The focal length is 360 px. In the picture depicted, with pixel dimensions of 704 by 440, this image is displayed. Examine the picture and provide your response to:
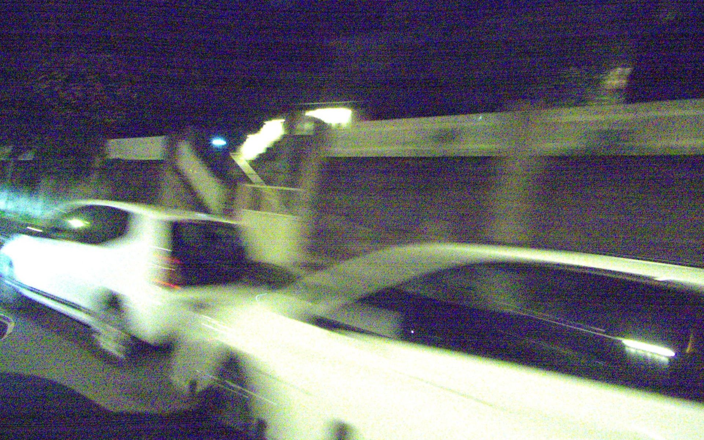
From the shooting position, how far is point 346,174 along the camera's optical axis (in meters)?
6.68

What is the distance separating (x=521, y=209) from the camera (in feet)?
16.7

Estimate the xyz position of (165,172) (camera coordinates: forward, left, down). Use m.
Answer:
(9.66, 5.01, -1.49)

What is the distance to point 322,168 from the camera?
22.9 feet

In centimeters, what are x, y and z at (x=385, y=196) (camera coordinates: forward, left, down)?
(621, -55, -55)

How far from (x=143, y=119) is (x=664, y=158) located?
50.5 ft

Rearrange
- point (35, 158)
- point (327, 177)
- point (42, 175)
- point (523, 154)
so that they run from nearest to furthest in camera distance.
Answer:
point (523, 154)
point (327, 177)
point (42, 175)
point (35, 158)

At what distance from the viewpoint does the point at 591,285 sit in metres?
1.55

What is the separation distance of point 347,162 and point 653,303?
568 cm

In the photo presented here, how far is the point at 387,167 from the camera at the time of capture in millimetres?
6243

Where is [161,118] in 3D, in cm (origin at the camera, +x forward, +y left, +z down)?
(1286, 682, -380)

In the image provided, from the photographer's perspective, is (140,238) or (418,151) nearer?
(140,238)

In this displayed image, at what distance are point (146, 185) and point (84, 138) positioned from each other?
431 cm

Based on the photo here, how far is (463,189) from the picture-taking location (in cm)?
551

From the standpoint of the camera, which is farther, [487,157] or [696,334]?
[487,157]

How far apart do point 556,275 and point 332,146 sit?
5911 mm

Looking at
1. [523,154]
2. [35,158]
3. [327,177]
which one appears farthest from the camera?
[35,158]

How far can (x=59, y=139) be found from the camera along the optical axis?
12201 millimetres

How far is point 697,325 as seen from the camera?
82.6 inches

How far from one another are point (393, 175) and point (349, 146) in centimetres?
127

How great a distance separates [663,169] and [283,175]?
8107 millimetres

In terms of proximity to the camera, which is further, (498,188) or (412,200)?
(412,200)

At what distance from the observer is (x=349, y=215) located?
653 centimetres
